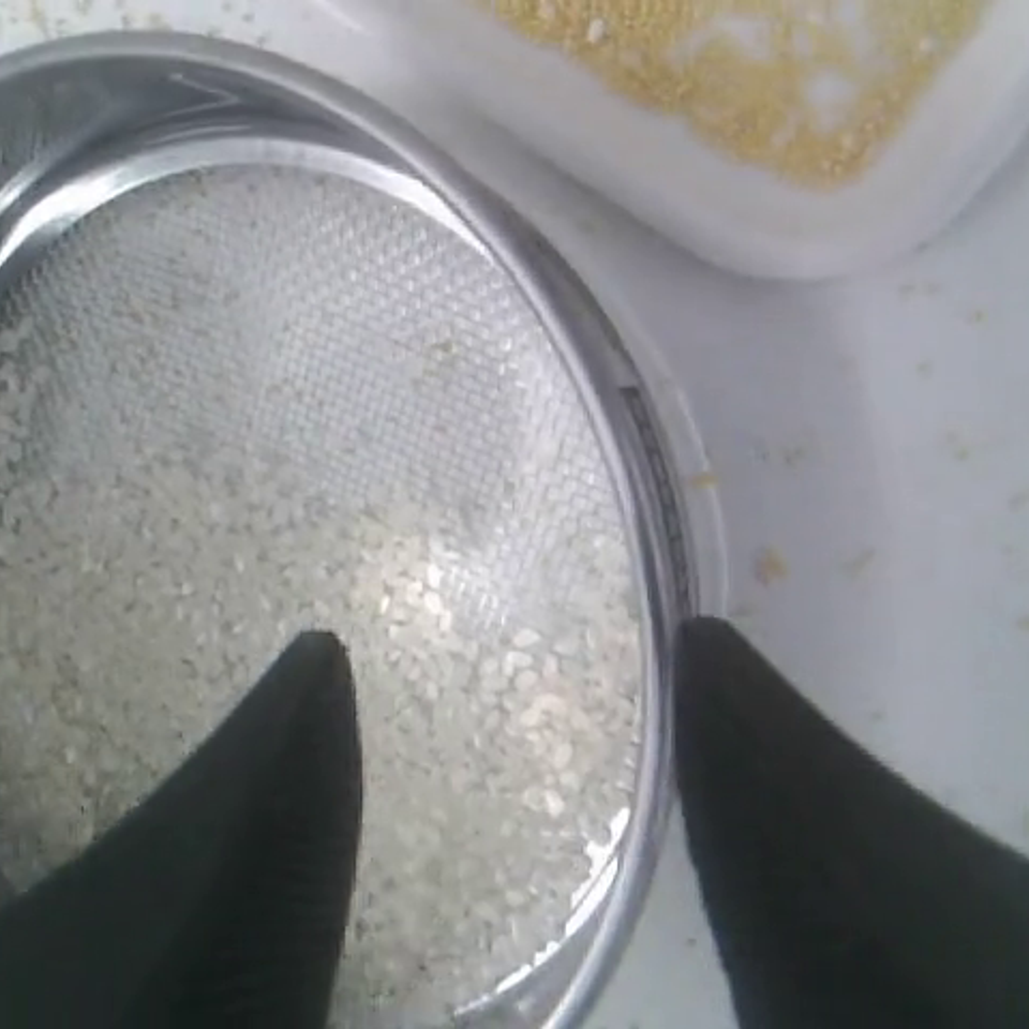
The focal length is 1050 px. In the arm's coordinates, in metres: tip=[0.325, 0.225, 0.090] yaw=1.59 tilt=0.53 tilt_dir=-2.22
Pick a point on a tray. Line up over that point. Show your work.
Tray: pixel (749, 215)
Where the gripper would land: (644, 638)
Error right in the image ≈ 0.014 m
Error up in the image ≈ 0.073 m
Image right, in the arm's axes = (cos(yaw), sin(yaw)) = (cos(1.59), sin(1.59)) = (-0.019, 1.000)
Image up, in the arm's axes = (-sin(yaw), cos(yaw)) = (-1.000, -0.019)
Move = error right × image right + error up × image up = 0.014 × (-0.019, 1.000) + 0.073 × (-1.000, -0.019) = (-0.073, 0.013) m
New position = tip + move = (0.325, 0.225) + (-0.073, 0.013) = (0.252, 0.238) m
Distance to move = √((-0.073)² + 0.013²) = 0.074 m
Already lined up (within 0.02 m)? 0.074 ≥ 0.02, so no
